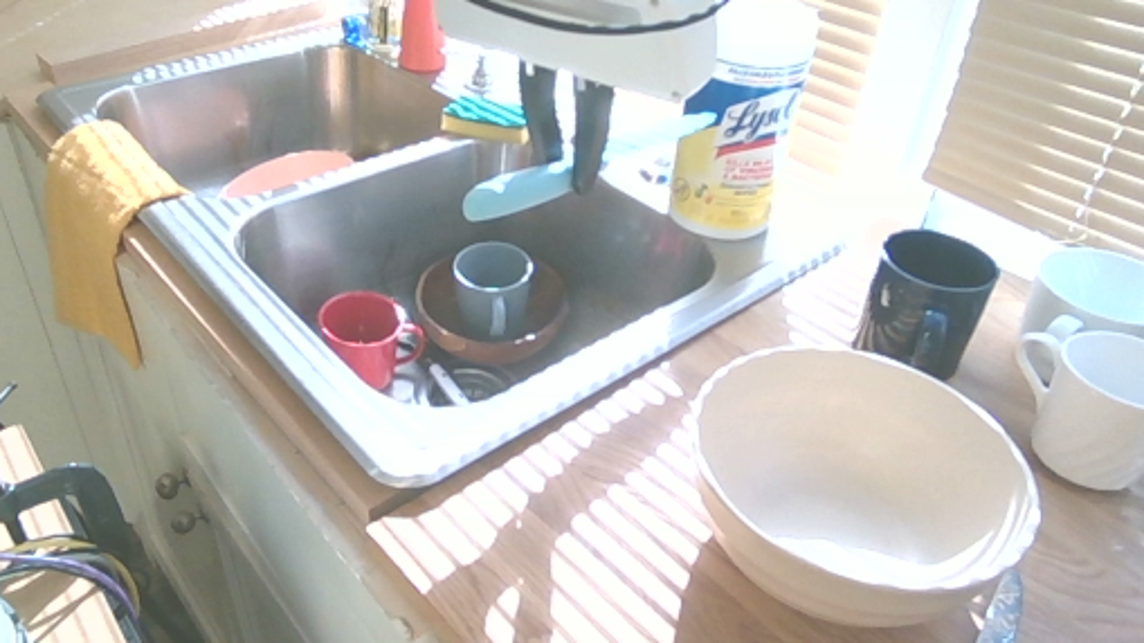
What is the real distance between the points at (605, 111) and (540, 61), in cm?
5.3
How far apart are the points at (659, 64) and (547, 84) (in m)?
0.099
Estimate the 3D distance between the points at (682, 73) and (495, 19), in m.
0.139
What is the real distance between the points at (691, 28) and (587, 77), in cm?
8.7
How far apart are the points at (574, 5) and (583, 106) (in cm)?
6.9
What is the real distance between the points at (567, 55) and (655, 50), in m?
0.065
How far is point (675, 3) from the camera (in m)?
0.461
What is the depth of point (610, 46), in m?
0.512
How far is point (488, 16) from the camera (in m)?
0.569
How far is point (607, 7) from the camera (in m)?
0.502
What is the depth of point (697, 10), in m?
0.473
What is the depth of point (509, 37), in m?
0.566
